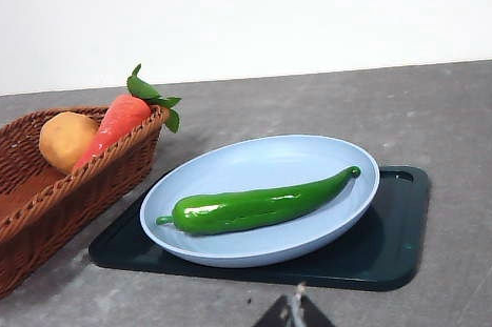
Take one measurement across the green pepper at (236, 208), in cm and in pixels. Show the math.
Real size ≈ 15.3 cm
Opposite edges: (158, 223), (342, 190)
Size in pixels = √((342 − 158)² + (223 − 190)²) = 187 px
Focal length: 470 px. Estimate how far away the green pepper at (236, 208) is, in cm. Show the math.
Depth = focal length × real size / size in pixels = 470 × 15.3 / 187 = 38.5 cm
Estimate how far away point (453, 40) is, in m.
0.676
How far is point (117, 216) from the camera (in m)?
0.454
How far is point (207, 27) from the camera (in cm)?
75.6
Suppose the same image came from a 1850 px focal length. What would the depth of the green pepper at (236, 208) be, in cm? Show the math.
Depth = focal length × real size / size in pixels = 1850 × 15.3 / 187 = 151.4 cm
